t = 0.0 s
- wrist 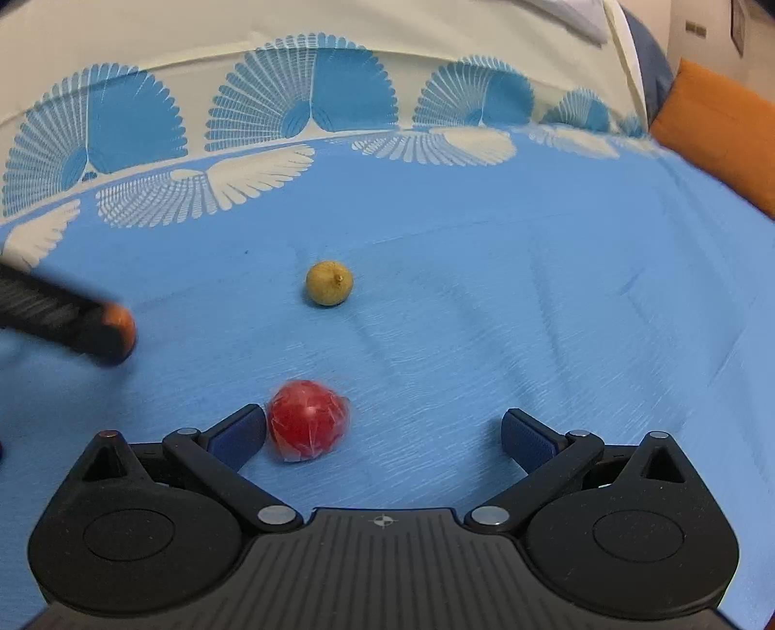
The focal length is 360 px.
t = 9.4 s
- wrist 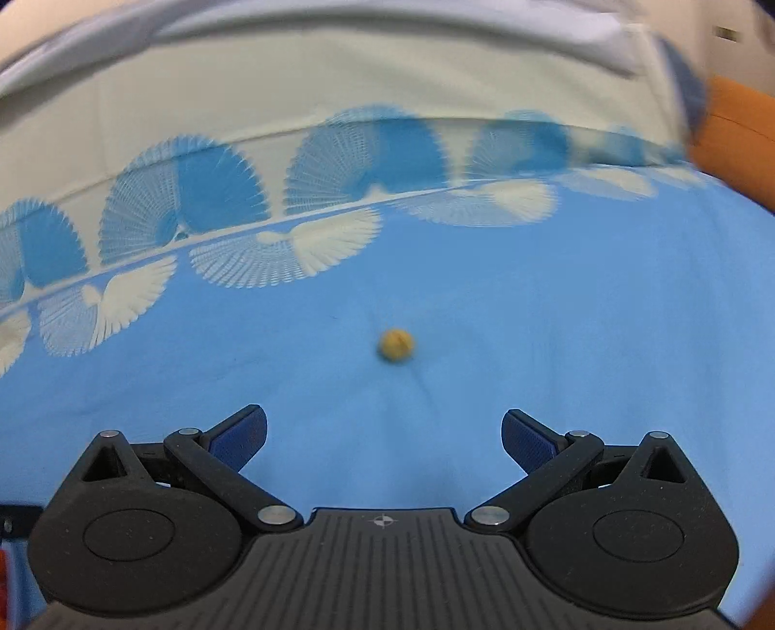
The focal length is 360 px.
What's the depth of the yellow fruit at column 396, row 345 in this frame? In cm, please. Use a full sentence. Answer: Measured from the camera, the yellow fruit at column 396, row 345 is 28.6 cm away.
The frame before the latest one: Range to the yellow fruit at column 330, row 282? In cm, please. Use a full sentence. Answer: From the lens, the yellow fruit at column 330, row 282 is about 19.5 cm away.
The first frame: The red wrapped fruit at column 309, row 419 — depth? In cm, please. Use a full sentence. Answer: From the lens, the red wrapped fruit at column 309, row 419 is about 12.4 cm away.
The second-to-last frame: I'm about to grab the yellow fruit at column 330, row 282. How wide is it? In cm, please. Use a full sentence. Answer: Width-wise, the yellow fruit at column 330, row 282 comes in at 2.7 cm.
